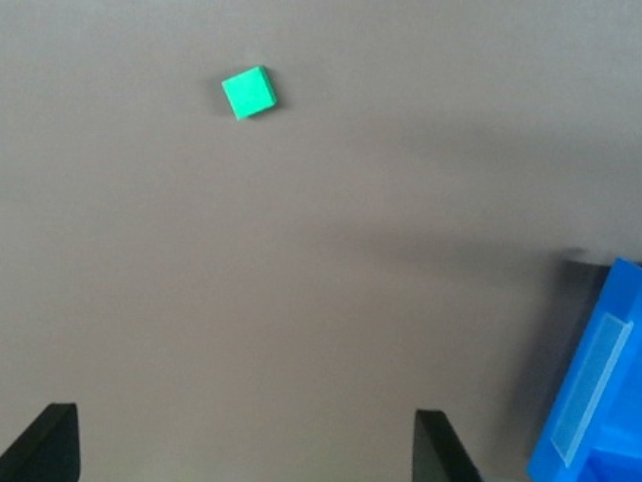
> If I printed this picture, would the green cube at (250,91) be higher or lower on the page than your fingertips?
Higher.
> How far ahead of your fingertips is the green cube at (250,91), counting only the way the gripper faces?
Approximately 0.332 meters.
